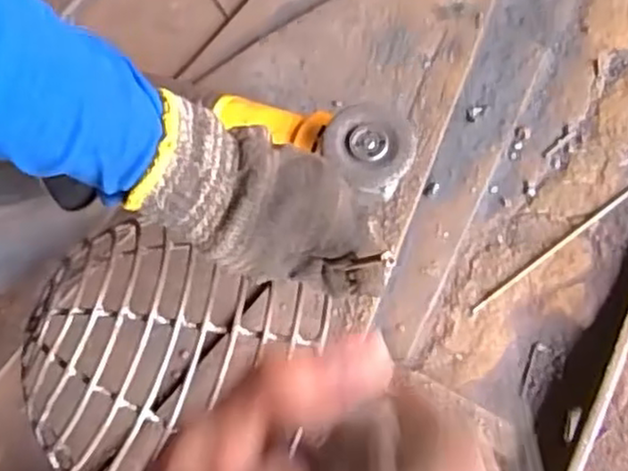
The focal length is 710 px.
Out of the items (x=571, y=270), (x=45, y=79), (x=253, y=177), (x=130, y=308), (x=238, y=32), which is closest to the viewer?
(x=45, y=79)

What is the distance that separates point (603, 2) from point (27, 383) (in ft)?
2.073

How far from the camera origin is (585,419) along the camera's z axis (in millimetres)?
574

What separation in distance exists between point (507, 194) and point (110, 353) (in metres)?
0.374

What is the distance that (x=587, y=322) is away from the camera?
614 millimetres

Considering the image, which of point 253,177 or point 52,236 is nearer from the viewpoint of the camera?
point 253,177

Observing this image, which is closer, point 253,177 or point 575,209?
point 253,177

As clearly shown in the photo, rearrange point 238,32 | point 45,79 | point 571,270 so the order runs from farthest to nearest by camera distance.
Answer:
point 238,32
point 571,270
point 45,79

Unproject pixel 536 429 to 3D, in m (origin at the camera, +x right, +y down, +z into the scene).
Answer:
(0.191, 0.166, 0.604)

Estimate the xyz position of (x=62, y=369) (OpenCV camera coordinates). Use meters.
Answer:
(-0.176, 0.094, 0.509)

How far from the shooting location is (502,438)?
0.598 m

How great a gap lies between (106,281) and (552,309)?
374mm

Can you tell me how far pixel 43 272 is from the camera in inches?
23.18

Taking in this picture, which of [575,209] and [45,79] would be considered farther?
[575,209]

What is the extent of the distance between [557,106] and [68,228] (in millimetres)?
459

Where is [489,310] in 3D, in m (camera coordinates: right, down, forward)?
(0.153, 0.066, 0.618)

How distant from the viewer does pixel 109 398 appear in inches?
19.61

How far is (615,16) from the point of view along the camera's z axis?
69.9 cm

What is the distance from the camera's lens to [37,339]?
530 millimetres

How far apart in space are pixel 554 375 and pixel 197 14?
1.597 feet

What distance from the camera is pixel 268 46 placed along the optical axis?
2.263 feet

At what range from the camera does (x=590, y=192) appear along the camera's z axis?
0.648m

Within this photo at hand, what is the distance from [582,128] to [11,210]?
51.2 cm
